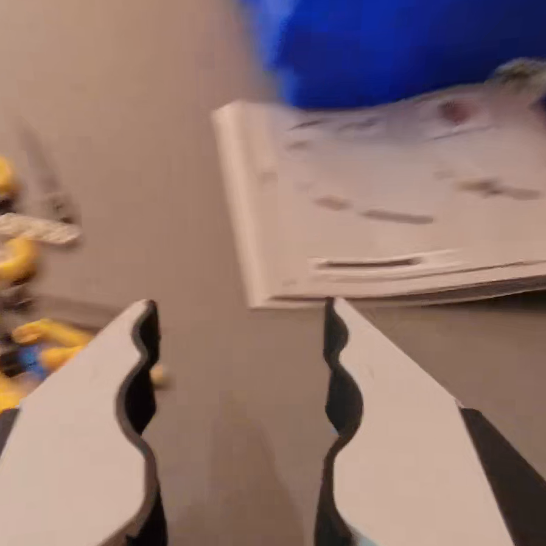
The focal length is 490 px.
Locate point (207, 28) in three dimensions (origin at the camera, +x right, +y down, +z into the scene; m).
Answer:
(-0.040, -0.142, 0.322)

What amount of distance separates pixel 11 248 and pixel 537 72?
0.955 ft

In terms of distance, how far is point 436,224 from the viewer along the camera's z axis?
0.815 feet

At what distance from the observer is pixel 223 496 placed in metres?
0.160

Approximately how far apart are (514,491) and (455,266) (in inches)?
6.71

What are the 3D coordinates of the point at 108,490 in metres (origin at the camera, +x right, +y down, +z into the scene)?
(-0.025, 0.034, 0.070)

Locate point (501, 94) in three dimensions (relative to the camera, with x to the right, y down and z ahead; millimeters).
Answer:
(125, -93, 297)

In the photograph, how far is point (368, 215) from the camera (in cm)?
25.3

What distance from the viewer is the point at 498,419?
0.680 ft

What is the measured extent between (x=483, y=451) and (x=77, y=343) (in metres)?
0.143

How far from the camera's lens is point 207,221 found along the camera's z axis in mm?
233

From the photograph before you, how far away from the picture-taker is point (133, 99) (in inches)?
10.58

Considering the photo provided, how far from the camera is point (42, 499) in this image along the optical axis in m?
0.068

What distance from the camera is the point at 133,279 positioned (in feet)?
0.670

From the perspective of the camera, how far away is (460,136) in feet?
0.920
